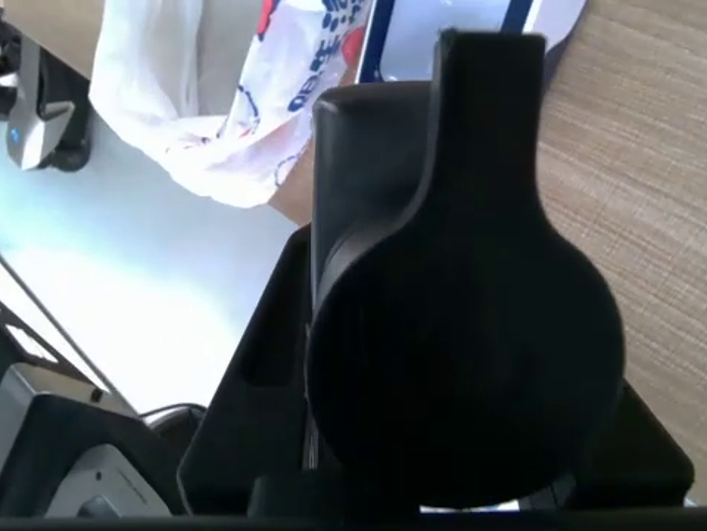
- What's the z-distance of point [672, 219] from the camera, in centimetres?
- Depth: 24.5 centimetres.
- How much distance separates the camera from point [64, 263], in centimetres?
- I'd say 209.7 centimetres.
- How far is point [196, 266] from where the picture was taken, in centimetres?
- 160.0 centimetres or so.
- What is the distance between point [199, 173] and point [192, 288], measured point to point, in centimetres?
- 128.4 centimetres or so.
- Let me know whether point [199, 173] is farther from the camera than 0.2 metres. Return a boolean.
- True
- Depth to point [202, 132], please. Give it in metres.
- I'd estimate 0.348 metres.
